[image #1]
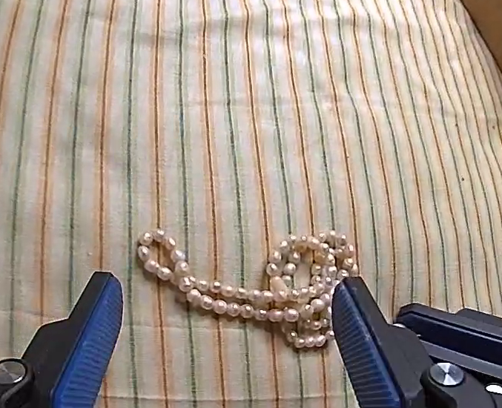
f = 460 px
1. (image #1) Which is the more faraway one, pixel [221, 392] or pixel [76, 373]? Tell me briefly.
Pixel [221, 392] is more distant.
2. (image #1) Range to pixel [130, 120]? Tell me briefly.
It's 15.3 cm away.
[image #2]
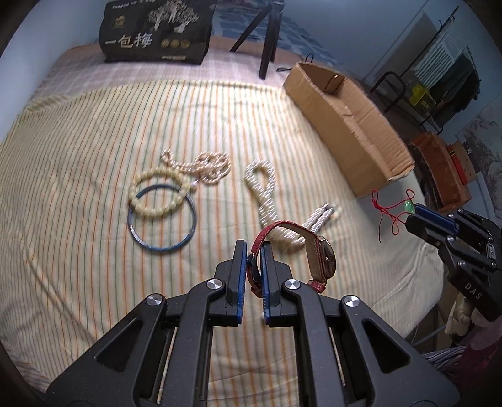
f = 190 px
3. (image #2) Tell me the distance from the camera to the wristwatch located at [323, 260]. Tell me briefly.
The depth is 11.9 cm.
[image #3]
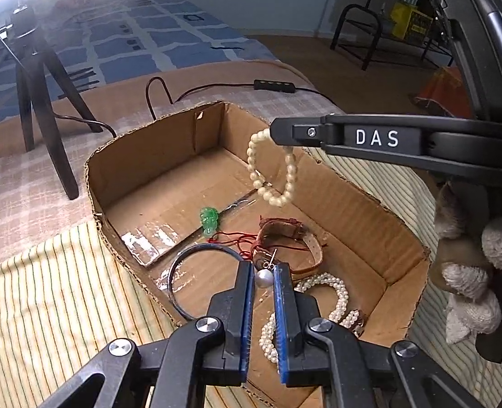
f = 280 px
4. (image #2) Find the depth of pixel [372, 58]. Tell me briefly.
It's roughly 133.3 cm from the lens.
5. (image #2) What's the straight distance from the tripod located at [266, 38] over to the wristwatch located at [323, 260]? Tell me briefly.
My estimate is 39.7 cm.
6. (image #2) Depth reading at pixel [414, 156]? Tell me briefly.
Close to 124.8 cm.
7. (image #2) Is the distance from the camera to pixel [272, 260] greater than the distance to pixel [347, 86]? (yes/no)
no
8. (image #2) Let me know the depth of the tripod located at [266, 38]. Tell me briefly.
That's 28.6 cm.
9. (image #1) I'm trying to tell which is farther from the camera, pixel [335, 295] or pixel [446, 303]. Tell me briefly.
I think pixel [446, 303].
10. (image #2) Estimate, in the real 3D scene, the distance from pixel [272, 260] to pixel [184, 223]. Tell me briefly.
It's about 11.1 cm.
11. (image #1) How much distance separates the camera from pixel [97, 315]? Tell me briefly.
Approximately 10.0 cm.
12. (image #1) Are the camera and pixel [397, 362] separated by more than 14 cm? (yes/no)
no
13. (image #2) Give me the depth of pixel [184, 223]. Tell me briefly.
I'd estimate 17.9 cm.
